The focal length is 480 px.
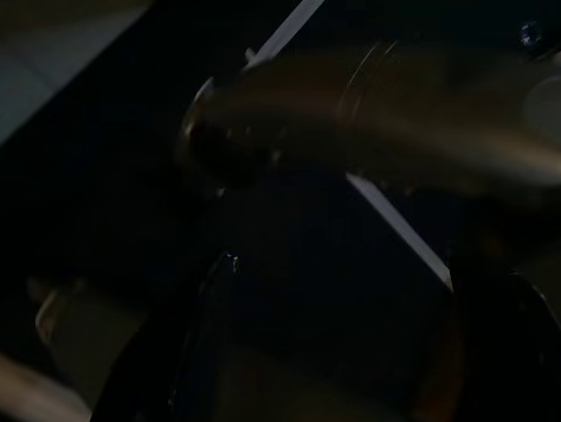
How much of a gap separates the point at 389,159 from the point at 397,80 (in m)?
0.048

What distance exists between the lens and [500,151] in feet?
0.844

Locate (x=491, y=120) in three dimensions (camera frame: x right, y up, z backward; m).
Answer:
(0.116, 0.050, -0.258)

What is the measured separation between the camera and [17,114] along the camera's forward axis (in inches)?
27.91

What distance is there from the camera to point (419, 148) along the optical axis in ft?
0.908

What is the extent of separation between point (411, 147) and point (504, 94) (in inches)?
2.28

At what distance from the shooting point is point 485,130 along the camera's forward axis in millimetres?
258

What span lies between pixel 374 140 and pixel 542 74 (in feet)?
0.330

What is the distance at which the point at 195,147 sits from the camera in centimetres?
50.7

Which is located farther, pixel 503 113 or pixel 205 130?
pixel 205 130

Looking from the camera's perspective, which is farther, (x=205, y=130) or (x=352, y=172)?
(x=205, y=130)

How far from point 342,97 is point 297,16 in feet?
2.235

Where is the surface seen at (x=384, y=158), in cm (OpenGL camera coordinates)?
(6.5, 3.3, -29.6)

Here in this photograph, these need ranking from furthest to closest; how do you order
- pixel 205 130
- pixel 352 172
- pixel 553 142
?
pixel 205 130
pixel 352 172
pixel 553 142

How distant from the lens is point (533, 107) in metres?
0.255

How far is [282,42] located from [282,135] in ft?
2.091

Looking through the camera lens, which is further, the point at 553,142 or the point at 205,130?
the point at 205,130

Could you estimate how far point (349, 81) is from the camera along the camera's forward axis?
29.5 cm

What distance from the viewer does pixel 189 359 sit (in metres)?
0.080

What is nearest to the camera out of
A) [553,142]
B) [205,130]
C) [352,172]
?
[553,142]

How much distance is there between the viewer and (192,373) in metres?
0.080

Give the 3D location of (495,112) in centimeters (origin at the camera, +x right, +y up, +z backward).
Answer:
(11.8, 5.4, -25.7)

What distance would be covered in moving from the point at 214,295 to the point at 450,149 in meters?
0.210
